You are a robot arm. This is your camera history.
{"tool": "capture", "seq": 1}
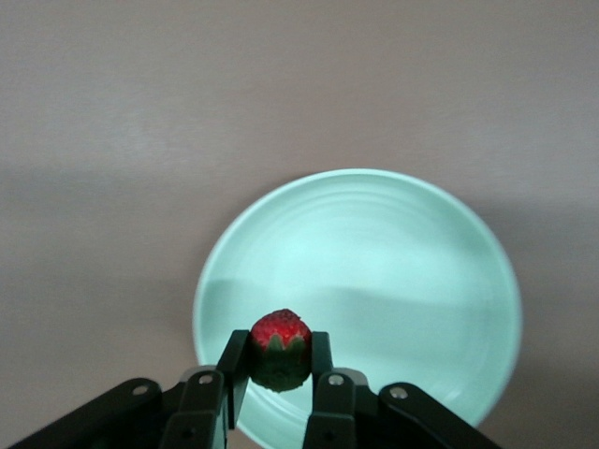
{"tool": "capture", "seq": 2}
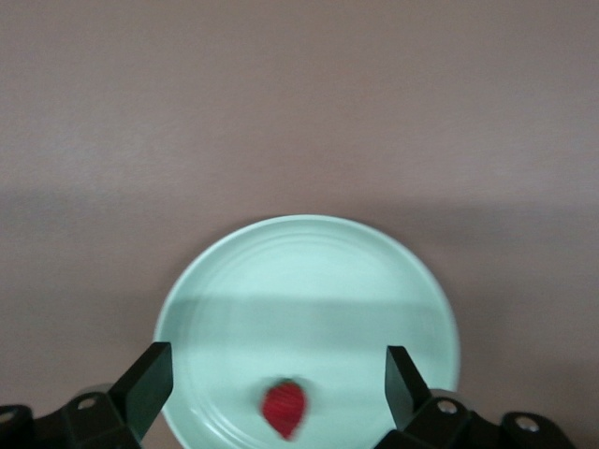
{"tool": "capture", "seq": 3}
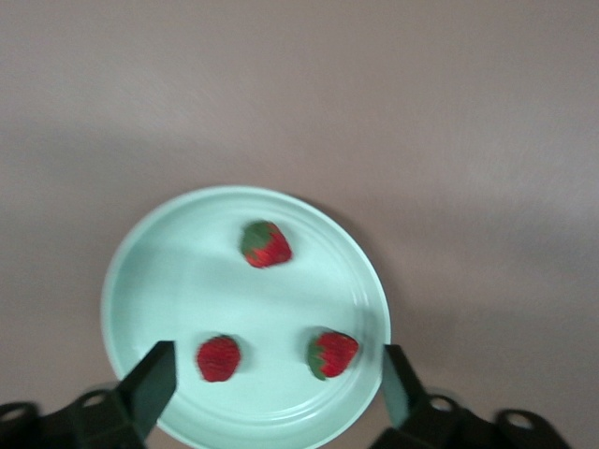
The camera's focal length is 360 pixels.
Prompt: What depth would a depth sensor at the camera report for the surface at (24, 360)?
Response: About 298 mm.

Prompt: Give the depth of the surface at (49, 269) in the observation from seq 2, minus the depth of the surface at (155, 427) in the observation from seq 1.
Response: 145 mm.

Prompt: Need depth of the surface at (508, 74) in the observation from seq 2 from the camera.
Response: About 242 mm.

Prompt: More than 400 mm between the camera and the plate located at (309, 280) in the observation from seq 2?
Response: No.

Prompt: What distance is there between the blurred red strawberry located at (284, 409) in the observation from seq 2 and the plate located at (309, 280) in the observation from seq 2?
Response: About 86 mm.

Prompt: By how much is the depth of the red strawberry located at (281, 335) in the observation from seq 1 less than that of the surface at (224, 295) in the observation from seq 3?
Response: 126 mm.

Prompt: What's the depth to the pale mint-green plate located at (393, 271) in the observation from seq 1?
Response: About 238 mm.

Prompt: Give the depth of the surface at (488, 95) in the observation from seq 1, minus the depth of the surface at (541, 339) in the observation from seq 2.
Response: -36 mm.

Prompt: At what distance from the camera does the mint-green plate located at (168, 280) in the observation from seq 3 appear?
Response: About 267 mm.

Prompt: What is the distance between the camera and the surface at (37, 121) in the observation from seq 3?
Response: About 264 mm.

